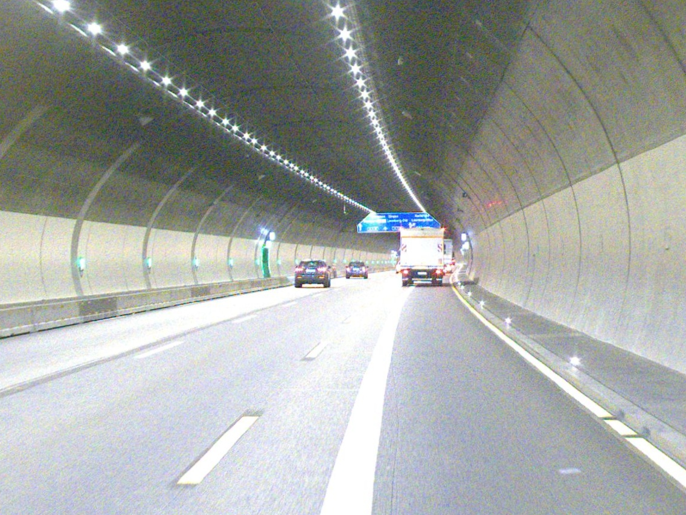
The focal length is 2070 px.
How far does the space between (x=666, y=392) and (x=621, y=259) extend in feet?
53.4

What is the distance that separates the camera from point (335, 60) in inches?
2736

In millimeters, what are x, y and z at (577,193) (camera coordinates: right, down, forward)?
(5397, -1450, 47444)

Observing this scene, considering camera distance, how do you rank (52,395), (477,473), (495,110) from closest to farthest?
(477,473)
(52,395)
(495,110)

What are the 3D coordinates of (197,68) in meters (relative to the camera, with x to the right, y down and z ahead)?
(-4.80, -6.18, 68.51)

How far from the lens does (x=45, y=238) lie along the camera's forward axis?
71237 mm

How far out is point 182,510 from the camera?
1251 centimetres

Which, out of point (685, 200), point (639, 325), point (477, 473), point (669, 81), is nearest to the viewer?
point (477, 473)

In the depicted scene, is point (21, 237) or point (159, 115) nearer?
point (21, 237)

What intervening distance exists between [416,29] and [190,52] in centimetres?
1520

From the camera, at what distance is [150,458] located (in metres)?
15.9

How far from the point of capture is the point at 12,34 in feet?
160

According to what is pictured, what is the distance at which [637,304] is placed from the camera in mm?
34327

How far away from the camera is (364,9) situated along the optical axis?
48.9 m

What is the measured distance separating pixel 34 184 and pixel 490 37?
27.8 m

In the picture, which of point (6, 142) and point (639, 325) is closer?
point (639, 325)

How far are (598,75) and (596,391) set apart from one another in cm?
1008

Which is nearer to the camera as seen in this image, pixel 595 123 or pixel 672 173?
pixel 672 173

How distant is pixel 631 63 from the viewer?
29.3 m

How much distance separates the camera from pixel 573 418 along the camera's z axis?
19596 mm

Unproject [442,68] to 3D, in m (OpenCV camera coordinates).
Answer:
(2.71, -5.08, 56.13)

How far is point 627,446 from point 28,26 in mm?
34298

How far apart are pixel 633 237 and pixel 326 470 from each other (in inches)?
870
